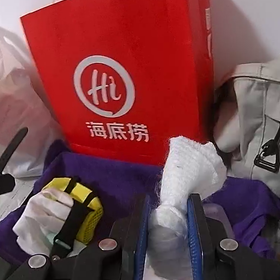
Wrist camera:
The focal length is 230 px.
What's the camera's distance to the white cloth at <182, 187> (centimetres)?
Somewhere near 11.7 cm.
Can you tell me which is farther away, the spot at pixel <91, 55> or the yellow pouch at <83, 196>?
The yellow pouch at <83, 196> is farther.
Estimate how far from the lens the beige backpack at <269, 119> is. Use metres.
About 0.235 m.
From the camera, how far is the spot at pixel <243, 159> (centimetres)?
The camera is 28.0 cm from the spot at pixel <243, 159>.
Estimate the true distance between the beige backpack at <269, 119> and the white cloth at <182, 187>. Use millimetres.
Somewhere around 179 mm.
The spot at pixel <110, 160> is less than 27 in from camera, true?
Yes.
